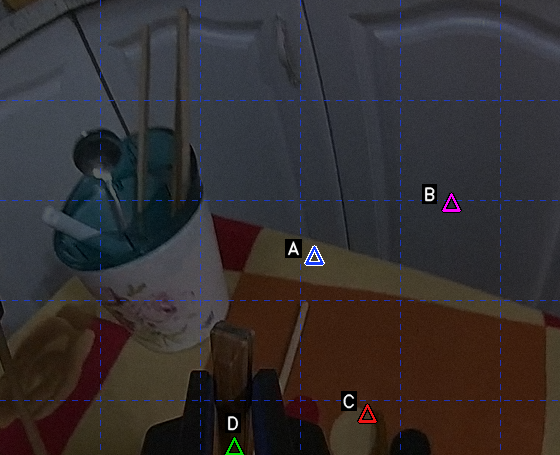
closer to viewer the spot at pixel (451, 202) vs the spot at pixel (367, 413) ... spot at pixel (367, 413)
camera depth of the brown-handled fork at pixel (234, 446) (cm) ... 11.3
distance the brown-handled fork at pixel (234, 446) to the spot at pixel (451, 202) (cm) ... 60.8
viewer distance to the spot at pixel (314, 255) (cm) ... 40.2
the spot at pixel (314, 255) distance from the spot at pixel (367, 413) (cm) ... 15.9
